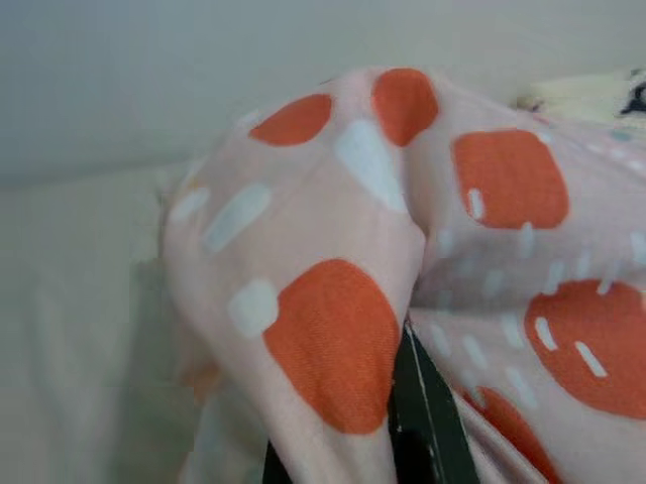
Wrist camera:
| the surface at (142, 118) distance to camera | 83.0 cm |
| the surface at (618, 388) distance to camera | 9.4 cm |
| the surface at (380, 268) distance to camera | 8.4 cm |
| the surface at (619, 96) distance to camera | 92.8 cm |
